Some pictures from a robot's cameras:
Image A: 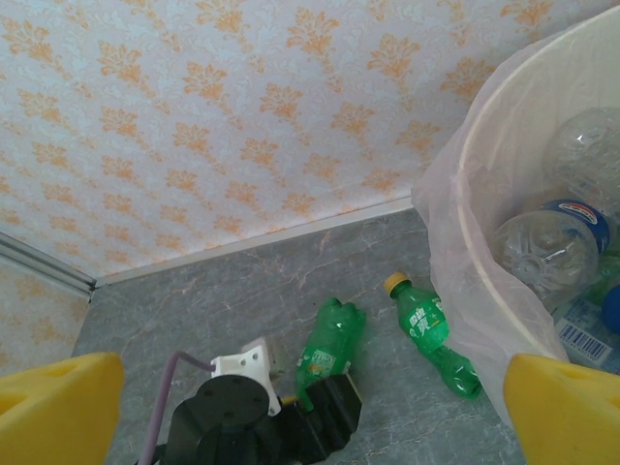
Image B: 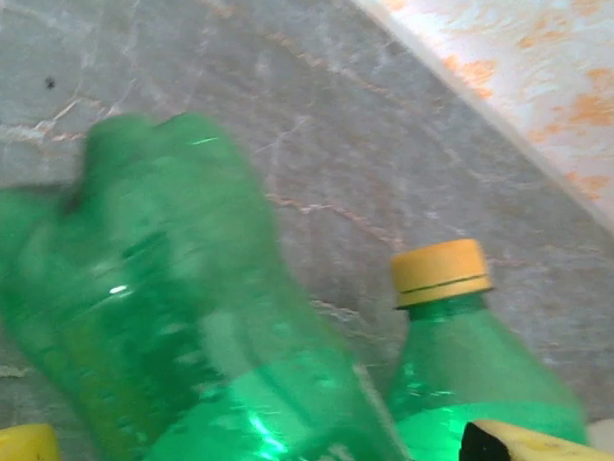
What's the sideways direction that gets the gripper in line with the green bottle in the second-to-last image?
right

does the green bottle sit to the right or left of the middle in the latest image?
left

